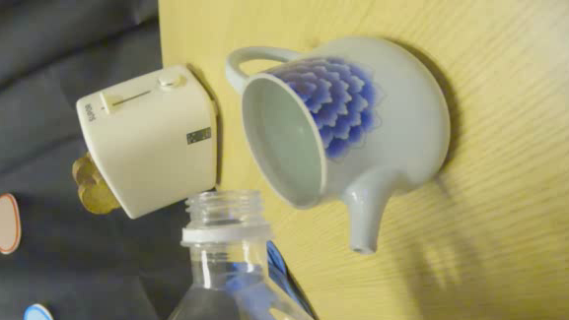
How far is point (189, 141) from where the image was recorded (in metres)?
0.37

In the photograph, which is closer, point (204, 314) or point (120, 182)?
point (204, 314)

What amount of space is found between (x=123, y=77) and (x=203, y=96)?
334 millimetres

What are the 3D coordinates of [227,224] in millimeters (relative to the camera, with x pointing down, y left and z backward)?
(21, 16, -86)

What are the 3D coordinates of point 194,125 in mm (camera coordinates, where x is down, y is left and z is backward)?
(-48, 101, -352)

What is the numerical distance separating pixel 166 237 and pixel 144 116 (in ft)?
0.83

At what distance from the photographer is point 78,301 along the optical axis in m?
0.37

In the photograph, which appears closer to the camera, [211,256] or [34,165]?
[211,256]

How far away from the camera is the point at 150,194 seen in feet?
1.30

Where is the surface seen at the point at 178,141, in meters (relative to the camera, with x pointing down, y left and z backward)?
(-0.028, 0.121, -0.356)

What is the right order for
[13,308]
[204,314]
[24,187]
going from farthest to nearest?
[24,187], [13,308], [204,314]

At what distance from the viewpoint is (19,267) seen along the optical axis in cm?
36.7

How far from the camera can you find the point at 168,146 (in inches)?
13.82

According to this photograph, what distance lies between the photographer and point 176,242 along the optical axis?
0.47 metres

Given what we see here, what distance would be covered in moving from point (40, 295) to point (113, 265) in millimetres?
150

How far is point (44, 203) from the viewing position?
0.44 metres

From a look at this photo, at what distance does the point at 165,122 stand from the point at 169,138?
0.02 meters

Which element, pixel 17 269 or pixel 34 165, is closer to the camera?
pixel 17 269

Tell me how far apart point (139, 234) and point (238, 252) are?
0.45 meters

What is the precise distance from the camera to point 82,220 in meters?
0.44

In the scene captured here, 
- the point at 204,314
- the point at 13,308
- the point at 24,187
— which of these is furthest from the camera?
the point at 24,187

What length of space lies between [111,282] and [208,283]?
43.8cm

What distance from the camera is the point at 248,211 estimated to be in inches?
3.58
